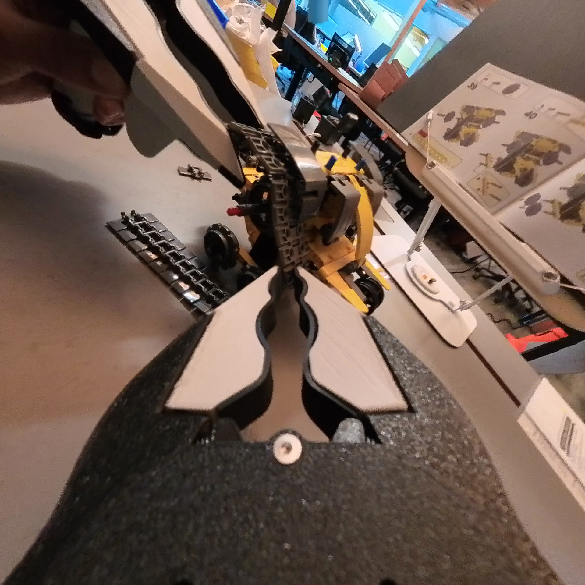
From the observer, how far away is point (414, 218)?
1.958 m

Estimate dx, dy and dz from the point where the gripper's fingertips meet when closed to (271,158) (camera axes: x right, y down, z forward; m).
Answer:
(-0.011, -0.060, -0.017)

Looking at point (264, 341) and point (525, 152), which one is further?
point (525, 152)

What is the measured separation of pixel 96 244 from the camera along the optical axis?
0.600ft

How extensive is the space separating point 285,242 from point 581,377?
4.743m

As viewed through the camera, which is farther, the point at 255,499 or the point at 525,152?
the point at 525,152

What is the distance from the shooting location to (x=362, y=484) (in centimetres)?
4.7

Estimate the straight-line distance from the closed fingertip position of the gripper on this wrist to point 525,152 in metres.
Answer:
0.331

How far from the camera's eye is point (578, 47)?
277mm

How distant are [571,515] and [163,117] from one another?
51.4 cm

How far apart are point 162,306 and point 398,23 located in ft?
24.489

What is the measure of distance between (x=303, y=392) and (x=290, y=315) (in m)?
0.160

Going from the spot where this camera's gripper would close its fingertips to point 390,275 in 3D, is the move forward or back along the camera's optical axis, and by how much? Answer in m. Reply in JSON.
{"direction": "forward", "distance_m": 0.245}

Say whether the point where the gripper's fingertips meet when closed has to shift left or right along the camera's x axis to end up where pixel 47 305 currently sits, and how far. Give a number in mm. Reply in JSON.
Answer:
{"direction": "left", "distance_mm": 145}

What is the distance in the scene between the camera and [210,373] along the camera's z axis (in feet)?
0.239

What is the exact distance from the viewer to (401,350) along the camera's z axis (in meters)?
0.081

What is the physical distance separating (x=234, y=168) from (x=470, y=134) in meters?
0.349

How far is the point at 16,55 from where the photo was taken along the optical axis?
0.407ft

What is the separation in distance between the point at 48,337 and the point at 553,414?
2.059 ft

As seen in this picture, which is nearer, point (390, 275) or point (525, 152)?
point (525, 152)

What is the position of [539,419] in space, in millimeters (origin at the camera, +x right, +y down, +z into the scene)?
(359, 184, 357)

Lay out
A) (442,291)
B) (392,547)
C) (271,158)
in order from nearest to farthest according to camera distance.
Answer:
(392,547) < (271,158) < (442,291)

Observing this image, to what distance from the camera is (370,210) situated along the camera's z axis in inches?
7.22

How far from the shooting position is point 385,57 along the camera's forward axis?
4725mm

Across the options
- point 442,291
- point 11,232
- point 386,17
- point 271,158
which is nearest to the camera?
point 271,158

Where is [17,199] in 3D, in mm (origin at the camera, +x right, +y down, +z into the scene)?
(-194, -66, 173)

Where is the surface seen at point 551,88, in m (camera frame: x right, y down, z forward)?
(0.297, -0.234, 0.282)
